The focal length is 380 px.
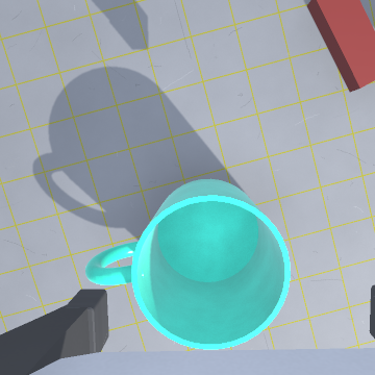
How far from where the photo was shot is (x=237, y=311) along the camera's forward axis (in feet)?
0.775

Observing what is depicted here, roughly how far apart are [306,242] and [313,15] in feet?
0.566

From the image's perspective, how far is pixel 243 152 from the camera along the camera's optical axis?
0.293 metres

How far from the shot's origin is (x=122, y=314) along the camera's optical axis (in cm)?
31.0

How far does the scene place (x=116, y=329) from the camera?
1.023 ft

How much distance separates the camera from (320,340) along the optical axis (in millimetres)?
307

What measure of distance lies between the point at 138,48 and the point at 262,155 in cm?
12.3

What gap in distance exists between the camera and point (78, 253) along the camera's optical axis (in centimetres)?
30.6

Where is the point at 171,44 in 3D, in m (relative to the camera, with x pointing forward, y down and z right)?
(0.286, -0.107, -0.012)

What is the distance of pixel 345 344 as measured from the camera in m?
0.306

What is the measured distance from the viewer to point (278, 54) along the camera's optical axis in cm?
28.4

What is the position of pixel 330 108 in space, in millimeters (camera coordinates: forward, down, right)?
(286, -61, 110)

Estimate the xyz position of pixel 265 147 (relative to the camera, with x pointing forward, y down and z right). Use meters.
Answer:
(0.291, -0.031, 0.060)

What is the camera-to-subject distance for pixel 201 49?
0.285 metres
